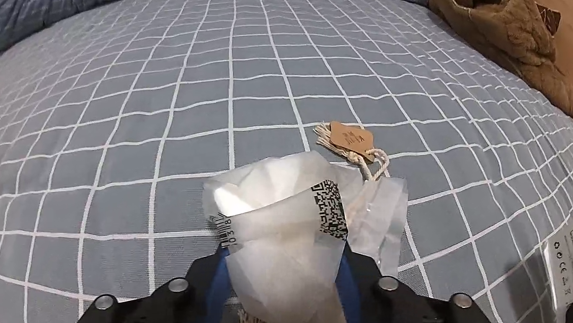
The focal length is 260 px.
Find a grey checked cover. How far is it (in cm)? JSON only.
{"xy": [87, 139], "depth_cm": 16.6}
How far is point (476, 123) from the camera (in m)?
0.216
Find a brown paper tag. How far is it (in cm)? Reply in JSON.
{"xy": [350, 137], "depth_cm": 17.7}
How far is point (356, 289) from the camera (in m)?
0.077
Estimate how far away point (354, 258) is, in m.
0.093
